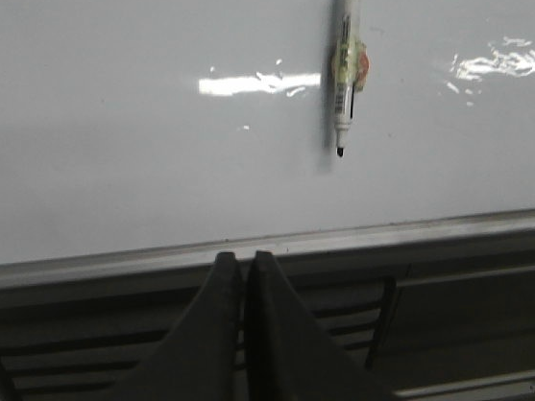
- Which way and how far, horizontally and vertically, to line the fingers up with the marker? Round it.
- Right by 3 inches, up by 1 inch
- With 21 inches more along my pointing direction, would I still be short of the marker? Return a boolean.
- False
